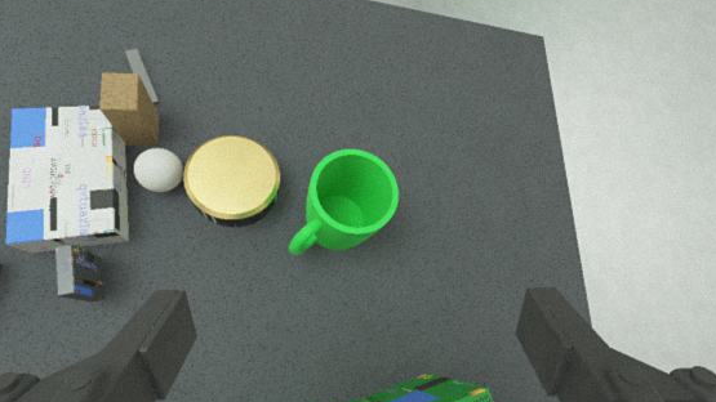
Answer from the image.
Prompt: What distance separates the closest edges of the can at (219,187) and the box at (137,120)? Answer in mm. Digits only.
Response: 44

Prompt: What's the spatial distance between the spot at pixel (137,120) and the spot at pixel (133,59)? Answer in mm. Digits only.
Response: 106

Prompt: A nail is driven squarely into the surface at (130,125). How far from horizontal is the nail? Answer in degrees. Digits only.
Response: 0

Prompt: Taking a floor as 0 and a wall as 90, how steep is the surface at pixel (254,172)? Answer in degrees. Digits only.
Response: 0

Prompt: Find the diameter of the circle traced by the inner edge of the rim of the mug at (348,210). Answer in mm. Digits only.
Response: 65

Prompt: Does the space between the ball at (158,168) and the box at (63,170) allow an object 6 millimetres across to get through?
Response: yes

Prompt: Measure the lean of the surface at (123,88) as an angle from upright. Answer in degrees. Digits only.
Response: 90

